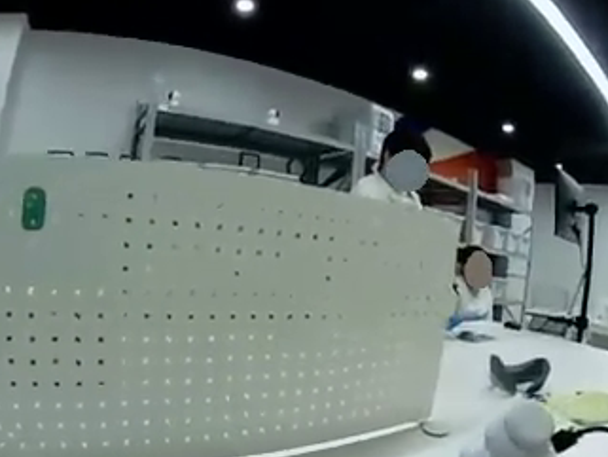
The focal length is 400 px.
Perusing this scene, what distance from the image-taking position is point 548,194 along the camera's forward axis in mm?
5044

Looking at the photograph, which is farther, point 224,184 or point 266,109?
point 266,109

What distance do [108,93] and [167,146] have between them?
0.617m

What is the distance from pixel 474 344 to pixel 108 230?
142.0 centimetres

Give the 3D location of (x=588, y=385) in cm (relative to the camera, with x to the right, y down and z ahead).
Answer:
(86.0, 41.1, 90.0)

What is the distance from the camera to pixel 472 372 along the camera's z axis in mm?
1016

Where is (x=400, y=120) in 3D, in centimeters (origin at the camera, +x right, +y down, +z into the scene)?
(103.9, -118.3, 413.5)

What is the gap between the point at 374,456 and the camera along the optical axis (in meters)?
0.516

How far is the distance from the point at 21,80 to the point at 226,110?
162.0 cm

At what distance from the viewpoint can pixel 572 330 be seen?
1.845 meters

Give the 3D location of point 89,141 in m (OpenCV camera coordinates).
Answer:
(-1.475, -0.672, 2.498)

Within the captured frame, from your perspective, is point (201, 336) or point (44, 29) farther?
point (44, 29)

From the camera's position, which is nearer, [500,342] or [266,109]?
[500,342]

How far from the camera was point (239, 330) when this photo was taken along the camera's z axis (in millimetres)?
462

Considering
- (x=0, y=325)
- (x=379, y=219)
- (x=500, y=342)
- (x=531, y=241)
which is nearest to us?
(x=0, y=325)

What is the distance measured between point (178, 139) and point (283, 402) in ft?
8.546

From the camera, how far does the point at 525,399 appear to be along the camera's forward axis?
2.607 feet

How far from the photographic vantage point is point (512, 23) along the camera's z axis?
8.672 ft

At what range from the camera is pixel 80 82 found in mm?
2459

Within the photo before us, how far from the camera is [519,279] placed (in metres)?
4.541

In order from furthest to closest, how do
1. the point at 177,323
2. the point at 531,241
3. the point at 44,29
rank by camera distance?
the point at 531,241 > the point at 44,29 > the point at 177,323

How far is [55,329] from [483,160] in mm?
5349

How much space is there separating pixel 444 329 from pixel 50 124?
2775 millimetres
